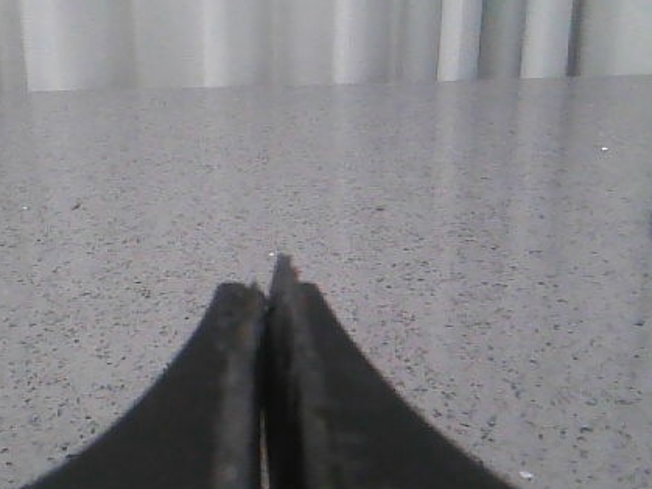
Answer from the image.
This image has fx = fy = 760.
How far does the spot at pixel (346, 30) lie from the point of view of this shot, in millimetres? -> 742
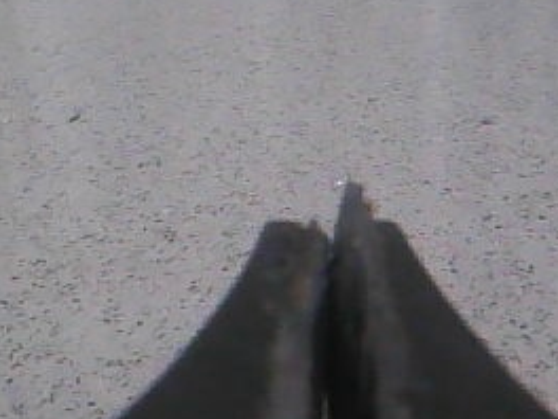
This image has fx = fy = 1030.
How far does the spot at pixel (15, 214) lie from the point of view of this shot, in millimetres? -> 384
